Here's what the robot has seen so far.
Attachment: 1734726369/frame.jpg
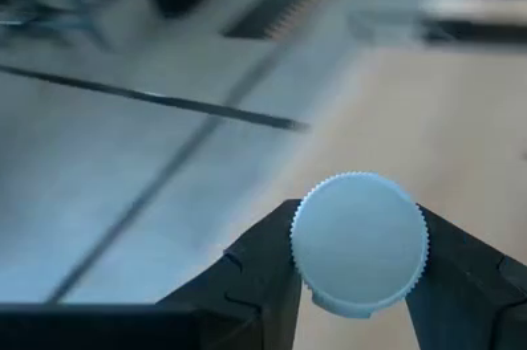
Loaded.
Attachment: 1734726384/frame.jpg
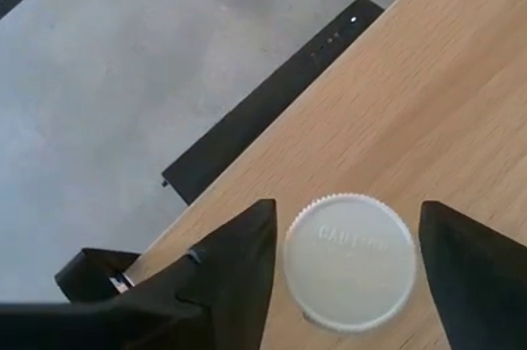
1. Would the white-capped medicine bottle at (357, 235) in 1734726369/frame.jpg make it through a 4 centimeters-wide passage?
yes
